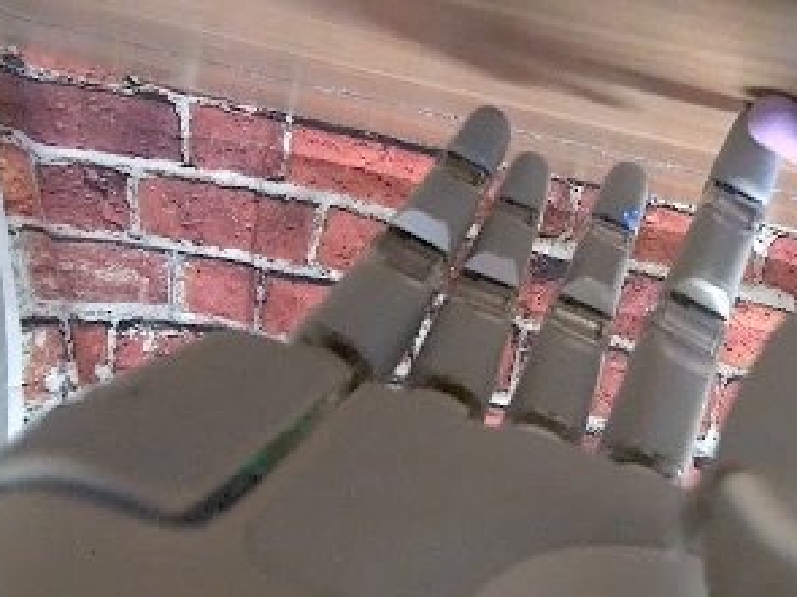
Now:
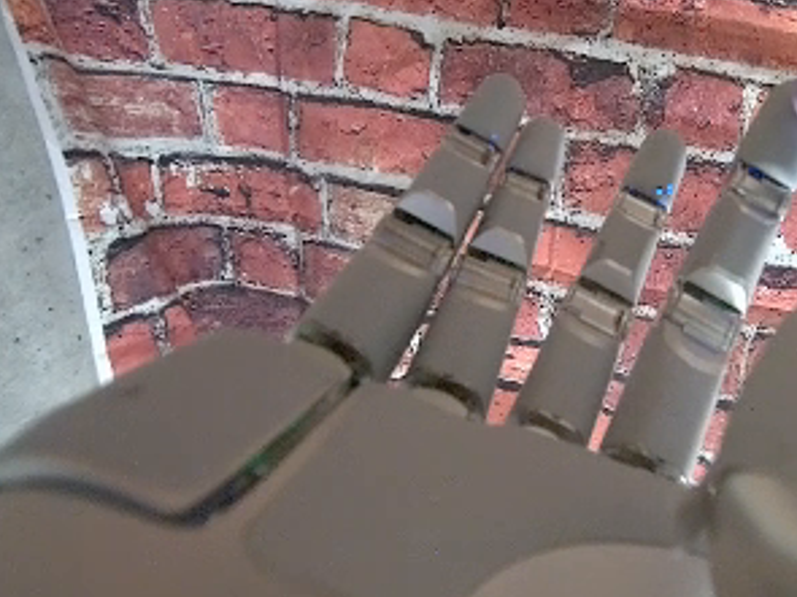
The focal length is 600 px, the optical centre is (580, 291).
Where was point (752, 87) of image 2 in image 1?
hidden
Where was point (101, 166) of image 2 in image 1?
[57, 332]
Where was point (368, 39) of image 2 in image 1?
[344, 226]
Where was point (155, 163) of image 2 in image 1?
[114, 327]
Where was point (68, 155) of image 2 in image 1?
[25, 322]
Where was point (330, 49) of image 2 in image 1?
[306, 233]
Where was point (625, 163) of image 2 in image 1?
hidden
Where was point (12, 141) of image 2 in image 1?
out of view
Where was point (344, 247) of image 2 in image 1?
hidden
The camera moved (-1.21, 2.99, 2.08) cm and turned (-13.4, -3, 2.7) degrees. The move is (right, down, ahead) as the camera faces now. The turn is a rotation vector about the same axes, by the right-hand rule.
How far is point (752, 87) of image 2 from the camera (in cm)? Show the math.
Same point in image 1: hidden, so can't triangulate
Estimated depth ≈ 53.3 cm
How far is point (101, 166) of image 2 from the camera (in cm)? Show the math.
Same point in image 1: (57, 332)
Lens distortion: small, but non-square pixels can throw off triangulation
Estimated depth ≈ 52.3 cm
